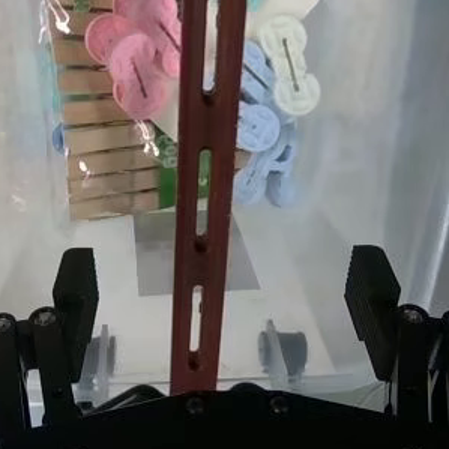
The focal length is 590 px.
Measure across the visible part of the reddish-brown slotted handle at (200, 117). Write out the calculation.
True span: about 1.7 cm
Endpoints: (181, 117), (237, 119)
Span in pixels = sqrt((237 - 181)^2 + (119 - 117)^2) = 56 px
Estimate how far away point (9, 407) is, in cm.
13.4
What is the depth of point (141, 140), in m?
0.322
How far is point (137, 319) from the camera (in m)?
0.282
